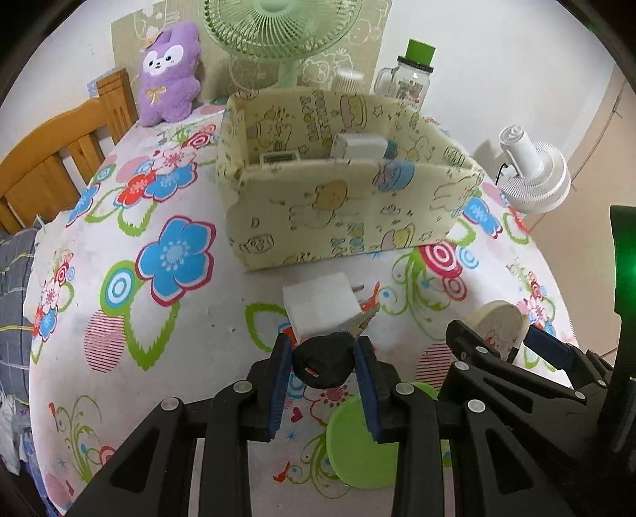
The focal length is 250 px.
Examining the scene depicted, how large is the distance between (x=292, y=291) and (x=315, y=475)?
130 mm

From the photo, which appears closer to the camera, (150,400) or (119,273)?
(150,400)

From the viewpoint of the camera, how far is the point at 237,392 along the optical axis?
7.1cm

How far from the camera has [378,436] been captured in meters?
0.061

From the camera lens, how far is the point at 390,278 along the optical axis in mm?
208

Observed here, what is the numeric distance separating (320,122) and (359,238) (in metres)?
0.148

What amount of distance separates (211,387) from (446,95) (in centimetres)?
77.9

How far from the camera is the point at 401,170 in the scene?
5.15 inches

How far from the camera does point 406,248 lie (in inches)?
8.99

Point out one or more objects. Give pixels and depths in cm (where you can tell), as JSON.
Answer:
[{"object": "black-headed key", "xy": [324, 367], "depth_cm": 11.4}, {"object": "flowered tablecloth", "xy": [131, 338], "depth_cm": 15.0}, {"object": "cartoon-print fabric box", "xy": [350, 214], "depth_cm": 15.6}, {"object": "green desk fan", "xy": [278, 28]}, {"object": "purple plush", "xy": [169, 75]}, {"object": "white charger plug", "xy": [318, 304], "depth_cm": 16.1}]

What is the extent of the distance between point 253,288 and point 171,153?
26.6cm

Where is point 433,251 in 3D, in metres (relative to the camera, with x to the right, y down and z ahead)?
(0.116, -0.027, 0.232)

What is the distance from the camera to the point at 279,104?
19.8 centimetres

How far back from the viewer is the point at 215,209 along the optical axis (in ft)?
0.740

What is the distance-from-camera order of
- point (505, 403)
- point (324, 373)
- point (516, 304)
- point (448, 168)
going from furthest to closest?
1. point (516, 304)
2. point (448, 168)
3. point (324, 373)
4. point (505, 403)

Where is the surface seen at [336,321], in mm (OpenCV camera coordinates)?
(10, 28, 156)

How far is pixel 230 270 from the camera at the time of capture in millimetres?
194

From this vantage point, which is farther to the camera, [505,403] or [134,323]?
[134,323]
